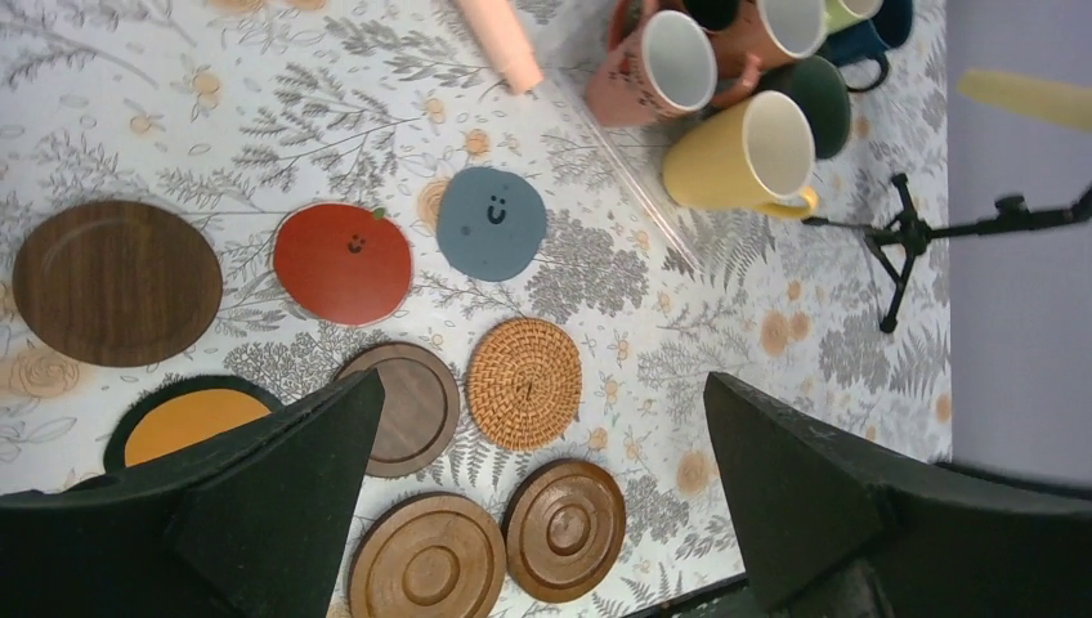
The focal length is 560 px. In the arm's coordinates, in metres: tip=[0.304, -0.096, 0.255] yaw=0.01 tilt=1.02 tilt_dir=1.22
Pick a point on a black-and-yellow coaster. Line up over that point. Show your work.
Black-and-yellow coaster: at (206, 404)
Where the gripper would land: (354, 359)
Gap right in the picture ~ -0.082 m
Gap up in the picture ~ -0.025 m
Picture right, in the arm's axes = (cos(yaw), sin(yaw)) = (cos(0.01), sin(0.01)) = (1.000, 0.010)
Picture up, in the arm's axes = (-sin(yaw), cos(yaw)) = (-0.010, 1.000)
Move = gap right * picture right + gap up * picture up = -0.082 * (1.000, 0.010) + (-0.025) * (-0.010, 1.000) = (-0.082, -0.026) m
New position = tip + move = (0.304, -0.096) + (-0.082, -0.026) = (0.222, -0.122) m
Distance to move = sqrt((-0.082)**2 + (-0.026)**2) = 0.086 m
Lined up before moving (within 0.02 m)? 0.086 >= 0.02, so no
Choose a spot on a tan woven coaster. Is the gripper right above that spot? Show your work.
Tan woven coaster: at (524, 383)
Where the gripper would land: (354, 359)
Gap right in the picture ~ 0.123 m
Gap up in the picture ~ -0.018 m
Picture right, in the arm's axes = (cos(yaw), sin(yaw)) = (cos(0.01), sin(0.01)) = (1.000, 0.010)
Picture up, in the arm's axes = (-sin(yaw), cos(yaw)) = (-0.010, 1.000)
Move = gap right * picture right + gap up * picture up = 0.123 * (1.000, 0.010) + (-0.018) * (-0.010, 1.000) = (0.123, -0.017) m
New position = tip + move = (0.304, -0.096) + (0.123, -0.017) = (0.427, -0.113) m
Distance to move = sqrt(0.123**2 + (-0.017)**2) = 0.124 m
Lined up (within 0.02 m)? 0.124 >= 0.02, so no
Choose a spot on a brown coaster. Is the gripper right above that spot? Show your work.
Brown coaster: at (119, 283)
Where the gripper would land: (354, 359)
Gap right in the picture ~ -0.125 m
Gap up in the picture ~ 0.042 m
Picture right, in the arm's axes = (cos(yaw), sin(yaw)) = (cos(0.01), sin(0.01)) = (1.000, 0.010)
Picture up, in the arm's axes = (-sin(yaw), cos(yaw)) = (-0.010, 1.000)
Move = gap right * picture right + gap up * picture up = -0.125 * (1.000, 0.010) + 0.042 * (-0.010, 1.000) = (-0.125, 0.041) m
New position = tip + move = (0.304, -0.096) + (-0.125, 0.041) = (0.179, -0.055) m
Distance to move = sqrt((-0.125)**2 + 0.041**2) = 0.132 m
Lined up (within 0.02 m)? 0.132 >= 0.02, so no
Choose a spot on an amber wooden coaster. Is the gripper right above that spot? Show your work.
Amber wooden coaster: at (567, 507)
Where the gripper would land: (354, 359)
Gap right in the picture ~ 0.163 m
Gap up in the picture ~ -0.118 m
Picture right, in the arm's axes = (cos(yaw), sin(yaw)) = (cos(0.01), sin(0.01)) = (1.000, 0.010)
Picture up, in the arm's axes = (-sin(yaw), cos(yaw)) = (-0.010, 1.000)
Move = gap right * picture right + gap up * picture up = 0.163 * (1.000, 0.010) + (-0.118) * (-0.010, 1.000) = (0.164, -0.116) m
New position = tip + move = (0.304, -0.096) + (0.164, -0.116) = (0.468, -0.212) m
Distance to move = sqrt(0.164**2 + (-0.116)**2) = 0.201 m
Lined up (within 0.02 m)? 0.201 >= 0.02, so no
